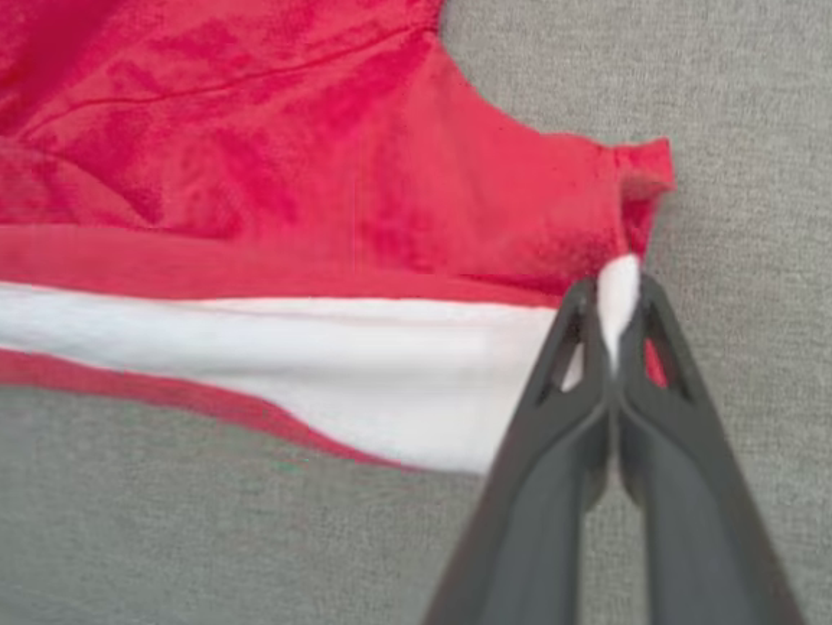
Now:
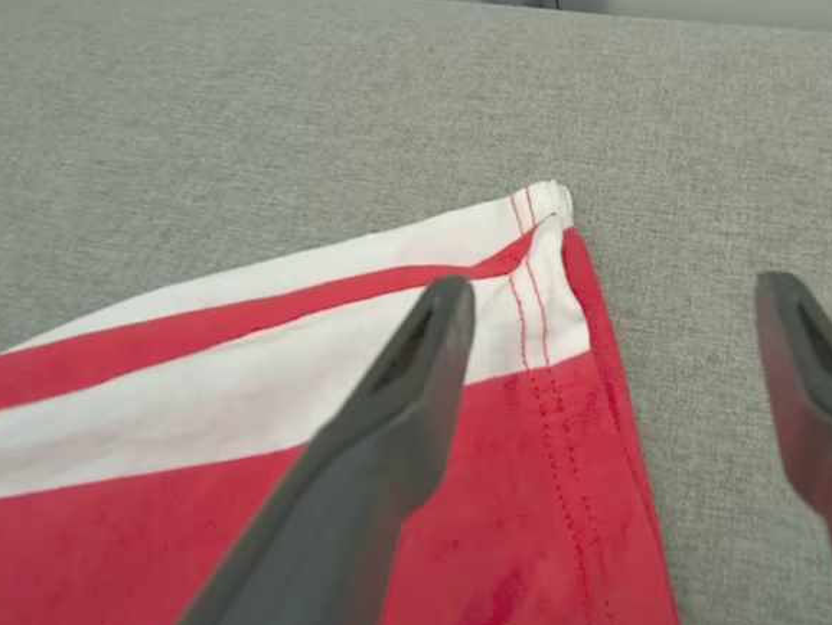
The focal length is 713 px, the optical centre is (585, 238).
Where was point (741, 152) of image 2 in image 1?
out of view
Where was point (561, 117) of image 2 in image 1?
out of view
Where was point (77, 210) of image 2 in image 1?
out of view
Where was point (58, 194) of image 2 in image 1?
out of view
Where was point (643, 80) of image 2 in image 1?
out of view
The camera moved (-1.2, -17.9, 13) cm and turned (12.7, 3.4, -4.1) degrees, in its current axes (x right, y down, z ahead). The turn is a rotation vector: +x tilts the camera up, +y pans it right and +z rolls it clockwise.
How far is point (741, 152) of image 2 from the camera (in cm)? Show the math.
Same point in image 1: out of view, so can't triangulate
Estimated depth ≈ 22.9 cm
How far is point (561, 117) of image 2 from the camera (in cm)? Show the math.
Same point in image 1: out of view, so can't triangulate
Estimated depth ≈ 24.1 cm
